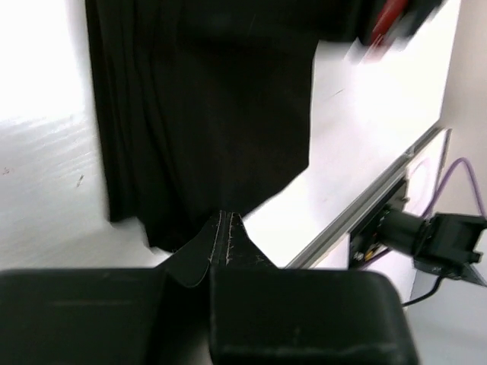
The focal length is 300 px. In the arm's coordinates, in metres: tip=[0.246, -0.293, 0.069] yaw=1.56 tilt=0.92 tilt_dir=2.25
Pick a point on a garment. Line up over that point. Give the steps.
Garment: pixel (202, 83)
Where the gripper would land: (173, 193)
Error right in the image ≈ 0.026 m
Error up in the image ≈ 0.062 m
Image right, in the arm's axes = (cos(yaw), sin(yaw)) = (cos(1.56), sin(1.56)) = (0.011, 1.000)
Image up, in the arm's axes = (-sin(yaw), cos(yaw)) = (-1.000, 0.011)
Move = error right × image right + error up × image up = 0.026 × (0.011, 1.000) + 0.062 × (-1.000, 0.011) = (-0.062, 0.027) m
Target = tip + move = (0.246, -0.293) + (-0.062, 0.027) = (0.184, -0.266) m
Length of the move = √((-0.062)² + 0.027²) = 0.068 m
Lined up already (within 0.02 m)? 0.068 ≥ 0.02, so no
